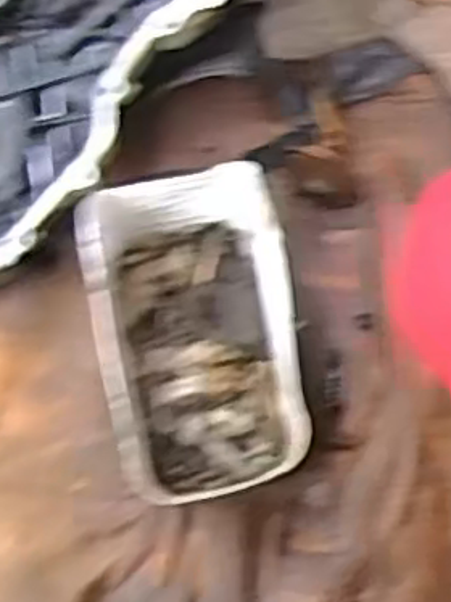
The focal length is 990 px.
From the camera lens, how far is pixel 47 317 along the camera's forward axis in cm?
75.7

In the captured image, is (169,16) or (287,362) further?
(169,16)

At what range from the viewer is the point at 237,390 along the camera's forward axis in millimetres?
735

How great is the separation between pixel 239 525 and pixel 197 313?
5.99 inches

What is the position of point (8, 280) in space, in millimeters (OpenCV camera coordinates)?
(-165, -16, 756)

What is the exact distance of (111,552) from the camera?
704 mm

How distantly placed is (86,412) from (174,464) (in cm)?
8.0

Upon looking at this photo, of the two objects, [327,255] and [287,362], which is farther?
[327,255]

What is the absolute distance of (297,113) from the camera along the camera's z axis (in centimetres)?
78.2

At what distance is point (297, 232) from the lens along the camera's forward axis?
30.14 inches

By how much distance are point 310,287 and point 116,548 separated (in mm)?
233

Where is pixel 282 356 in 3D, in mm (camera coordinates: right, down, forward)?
(37, 35, 650)

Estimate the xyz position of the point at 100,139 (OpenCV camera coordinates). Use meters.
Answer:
(-0.091, -0.118, 0.712)

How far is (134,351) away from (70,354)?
0.166ft

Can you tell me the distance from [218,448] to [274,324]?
4.28 inches

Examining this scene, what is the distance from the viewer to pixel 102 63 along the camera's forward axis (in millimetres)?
769

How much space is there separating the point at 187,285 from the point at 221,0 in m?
0.22

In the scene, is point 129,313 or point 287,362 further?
point 129,313

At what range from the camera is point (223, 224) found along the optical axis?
2.495 feet

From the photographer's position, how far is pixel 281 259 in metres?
0.66

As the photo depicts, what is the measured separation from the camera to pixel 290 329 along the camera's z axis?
65.2 centimetres
